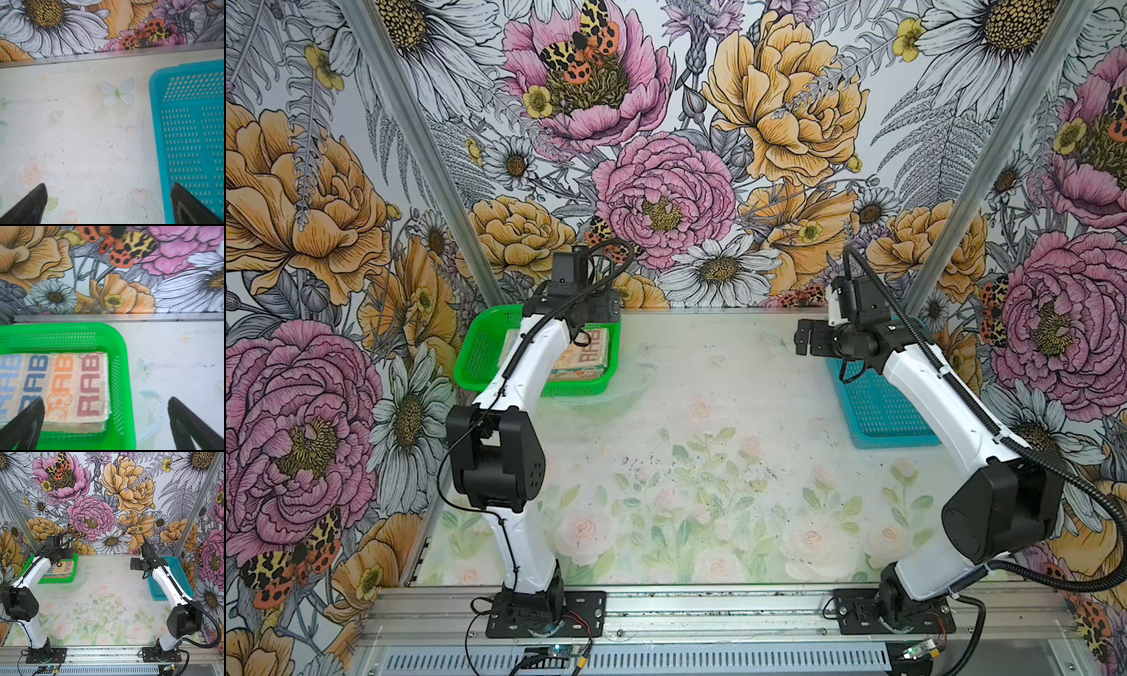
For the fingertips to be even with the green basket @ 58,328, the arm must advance 7.7 inches.
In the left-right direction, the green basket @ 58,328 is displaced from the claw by 4.1 inches to the left.
